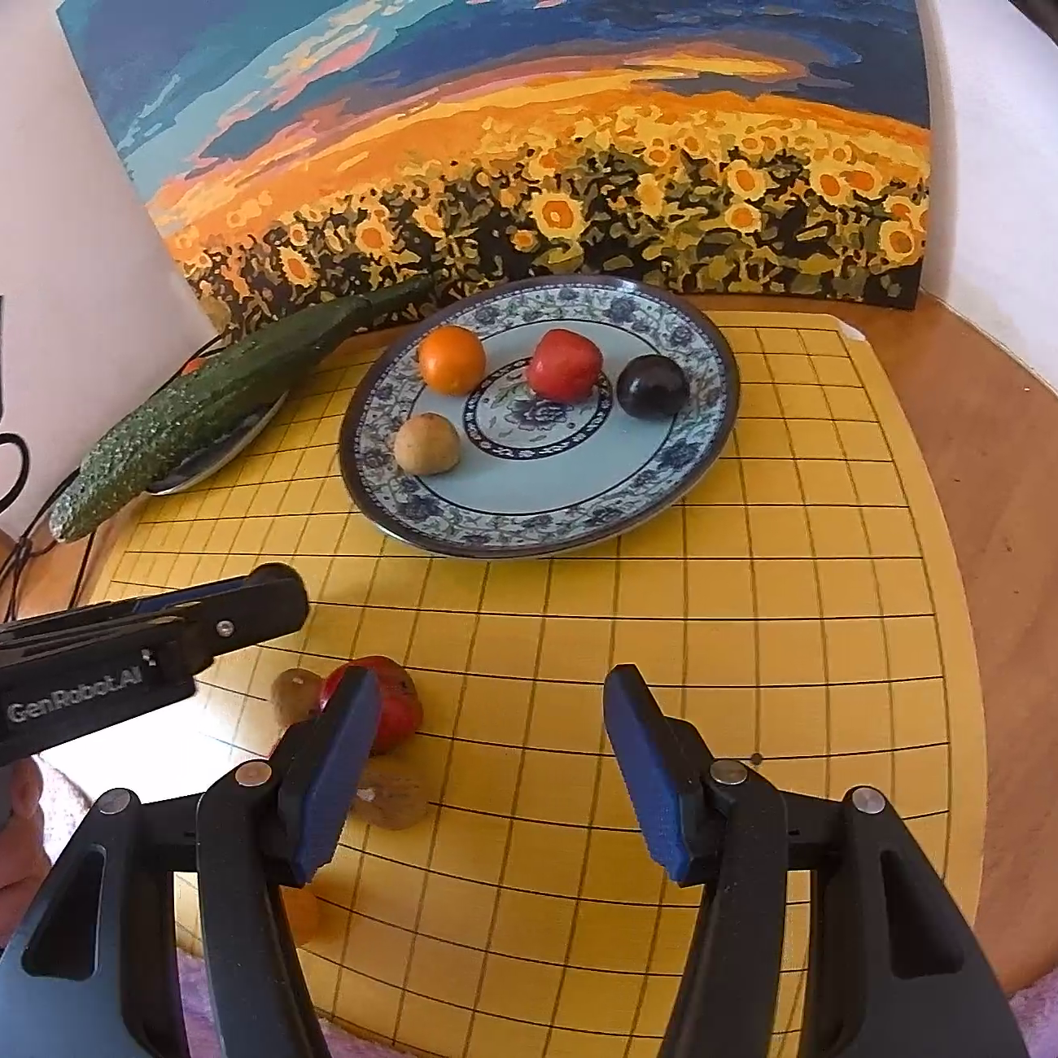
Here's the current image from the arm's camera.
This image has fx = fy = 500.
Pushing the brown fruit at x=391, y=798 to the orange at x=450, y=354 moves it, in depth from the camera, farther
Centring the yellow grid board at x=789, y=611 horizontally in the photo means moving it to the left.
Since the yellow grid board at x=789, y=611 won't move, the orange at x=450, y=354 must go to the right in the image to meet it.
